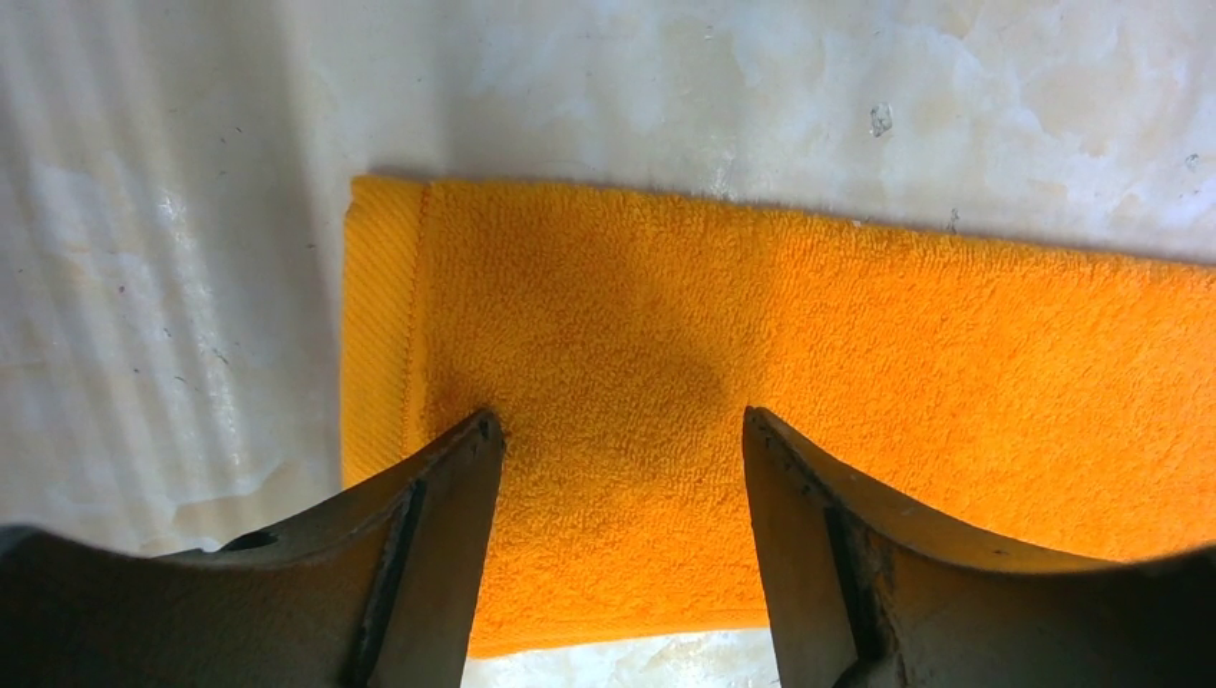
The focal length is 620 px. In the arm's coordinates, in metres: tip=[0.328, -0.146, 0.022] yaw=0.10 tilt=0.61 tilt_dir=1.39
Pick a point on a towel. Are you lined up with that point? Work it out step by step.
Towel: pixel (990, 366)
Going straight down, the gripper lands at: (612, 412)
Offset right in the picture: about 0.109 m
Offset up in the picture: about 0.005 m
Picture right, in the arm's axes = (cos(yaw), sin(yaw)) = (cos(0.10), sin(0.10)) = (0.995, 0.100)
Picture up, in the arm's axes = (-sin(yaw), cos(yaw)) = (-0.100, 0.995)
Move = offset right * picture right + offset up * picture up = 0.109 * (0.995, 0.100) + 0.005 * (-0.100, 0.995) = (0.108, 0.016) m
Goal = tip + move = (0.328, -0.146) + (0.108, 0.016) = (0.436, -0.130) m
Length of the move = sqrt(0.108^2 + 0.016^2) = 0.109 m
Lined up (within 0.02 m)? 0.109 >= 0.02, so no
